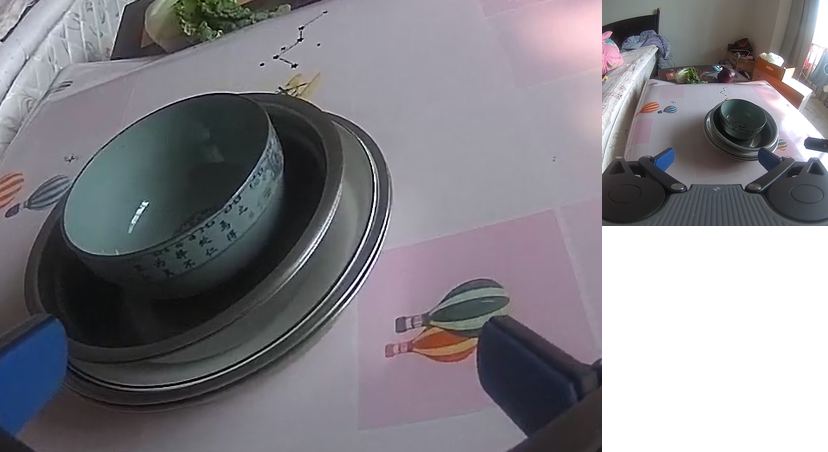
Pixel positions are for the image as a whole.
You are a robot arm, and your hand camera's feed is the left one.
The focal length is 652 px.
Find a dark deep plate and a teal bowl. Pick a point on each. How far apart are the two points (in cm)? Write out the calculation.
Dark deep plate: at (313, 240), depth ≈ 25.4 cm
Teal bowl: at (179, 201), depth ≈ 35.7 cm
Gap in the image plane ≈ 6.8 cm
Depth gap = 35.7 - 25.4 = 10.3 cm
Total distance = √(gap in the image plane² + depth gap²) = √(6.8² + 10.3²) = 12.3 cm
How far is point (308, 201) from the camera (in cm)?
29.6
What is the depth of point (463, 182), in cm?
32.9
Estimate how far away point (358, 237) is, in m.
0.269
